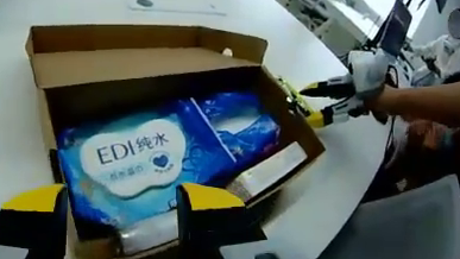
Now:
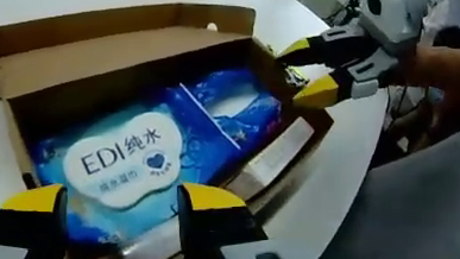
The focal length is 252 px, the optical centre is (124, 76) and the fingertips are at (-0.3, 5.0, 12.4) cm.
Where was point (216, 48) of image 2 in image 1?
[228, 71]
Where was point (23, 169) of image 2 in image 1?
[50, 147]
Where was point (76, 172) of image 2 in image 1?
[91, 161]
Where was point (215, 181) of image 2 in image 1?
[212, 184]
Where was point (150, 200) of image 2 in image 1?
[151, 193]
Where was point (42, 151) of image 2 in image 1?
[63, 139]
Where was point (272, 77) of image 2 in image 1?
[275, 104]
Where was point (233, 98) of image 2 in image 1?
[237, 117]
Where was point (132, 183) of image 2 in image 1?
[137, 176]
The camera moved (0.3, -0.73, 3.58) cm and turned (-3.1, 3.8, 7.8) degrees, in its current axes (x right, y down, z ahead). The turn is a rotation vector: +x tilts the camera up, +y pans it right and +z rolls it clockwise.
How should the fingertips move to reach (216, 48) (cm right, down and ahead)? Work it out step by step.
In image 1: (228, 71)
Lens distortion: too large to triangulate
Estimated depth ~ 26.4 cm
Right of the camera ~ 10.3 cm
Down from the camera ~ -3.2 cm
From the fingertips = (right, down, depth) - fingertips = (10.3, -3.2, 26.4) - (-0.3, 5.0, 12.4) = (10.6, -8.2, 14.0) cm
If I closed now, would that point be between the fingertips? no
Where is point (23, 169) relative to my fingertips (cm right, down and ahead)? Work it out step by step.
In image 1: (50, 147)
Lens distortion: too large to triangulate
Estimated depth ~ 13.7 cm
Right of the camera ~ -6.1 cm
Down from the camera ~ 5.6 cm
From the fingertips = (right, down, depth) - fingertips = (-6.1, 5.6, 13.7) - (-0.3, 5.0, 12.4) = (-5.8, 0.6, 1.3) cm
If I closed now, would that point be between the fingertips? no
